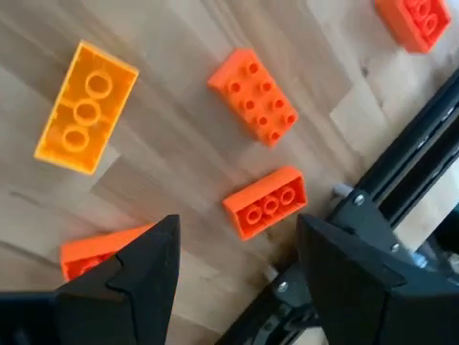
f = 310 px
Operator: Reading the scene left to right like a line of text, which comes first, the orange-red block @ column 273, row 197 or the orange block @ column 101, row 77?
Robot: The orange block.
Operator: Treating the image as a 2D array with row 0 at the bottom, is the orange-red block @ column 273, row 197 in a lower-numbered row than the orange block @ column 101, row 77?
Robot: Yes.
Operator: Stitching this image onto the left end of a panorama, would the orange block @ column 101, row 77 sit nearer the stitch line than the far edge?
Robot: No.
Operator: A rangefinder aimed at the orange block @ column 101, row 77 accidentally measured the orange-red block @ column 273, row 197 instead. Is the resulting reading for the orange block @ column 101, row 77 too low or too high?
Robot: Too high.
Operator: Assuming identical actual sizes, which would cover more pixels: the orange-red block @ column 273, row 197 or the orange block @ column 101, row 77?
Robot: The orange block.
